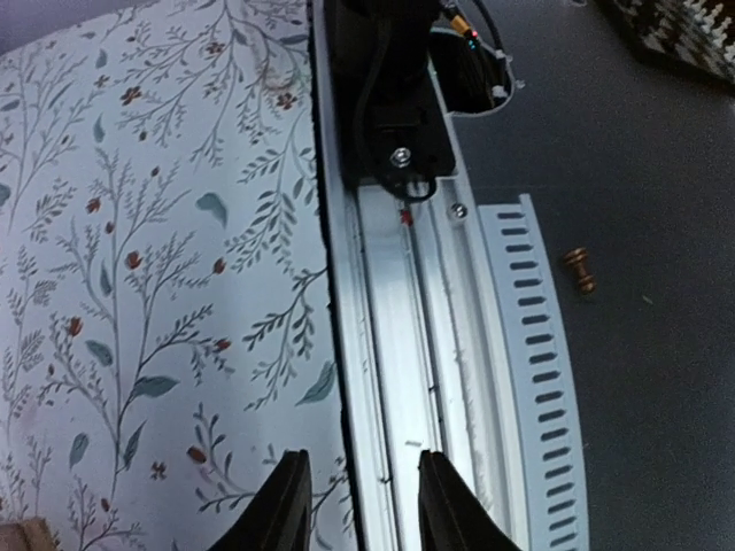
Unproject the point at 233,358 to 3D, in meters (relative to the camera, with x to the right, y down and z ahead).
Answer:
(-0.068, 0.046, 0.193)

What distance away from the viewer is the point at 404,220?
0.223 meters

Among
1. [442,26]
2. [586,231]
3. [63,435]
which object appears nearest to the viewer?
[63,435]

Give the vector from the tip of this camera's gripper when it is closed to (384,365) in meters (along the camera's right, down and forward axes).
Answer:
(0.010, -0.003, 0.103)

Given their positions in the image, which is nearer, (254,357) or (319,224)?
(254,357)

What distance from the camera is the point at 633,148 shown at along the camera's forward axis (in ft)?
0.849

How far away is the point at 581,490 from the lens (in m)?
0.176

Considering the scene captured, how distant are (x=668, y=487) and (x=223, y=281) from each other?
311 millimetres

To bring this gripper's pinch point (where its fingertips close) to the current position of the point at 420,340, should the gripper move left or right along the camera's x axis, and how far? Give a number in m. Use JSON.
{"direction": "right", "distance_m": 0.029}

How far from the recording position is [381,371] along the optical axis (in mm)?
195

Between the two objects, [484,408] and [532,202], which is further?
[532,202]

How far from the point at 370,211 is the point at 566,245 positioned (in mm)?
126

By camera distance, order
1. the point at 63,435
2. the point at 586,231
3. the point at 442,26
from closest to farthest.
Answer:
the point at 63,435 → the point at 586,231 → the point at 442,26

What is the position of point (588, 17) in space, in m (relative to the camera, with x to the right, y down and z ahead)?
(0.247, -0.278, 0.320)

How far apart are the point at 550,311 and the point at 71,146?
352 millimetres

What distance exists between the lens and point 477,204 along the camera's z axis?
0.752 feet

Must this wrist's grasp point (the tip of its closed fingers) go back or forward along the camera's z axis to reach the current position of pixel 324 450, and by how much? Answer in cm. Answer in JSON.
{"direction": "forward", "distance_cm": 8.7}

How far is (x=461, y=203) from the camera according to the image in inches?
8.74

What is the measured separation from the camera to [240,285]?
0.206 metres

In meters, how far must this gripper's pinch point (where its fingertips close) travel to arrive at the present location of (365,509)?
0.104

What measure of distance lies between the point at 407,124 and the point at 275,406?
0.589 ft

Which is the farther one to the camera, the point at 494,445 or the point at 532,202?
the point at 532,202

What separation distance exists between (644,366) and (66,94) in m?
0.490

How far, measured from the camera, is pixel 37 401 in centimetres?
17.3

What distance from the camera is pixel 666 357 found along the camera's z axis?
8.03 inches

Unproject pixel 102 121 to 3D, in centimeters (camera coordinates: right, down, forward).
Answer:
(-20.0, -11.4, 23.9)

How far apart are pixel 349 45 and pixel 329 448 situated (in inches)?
9.12
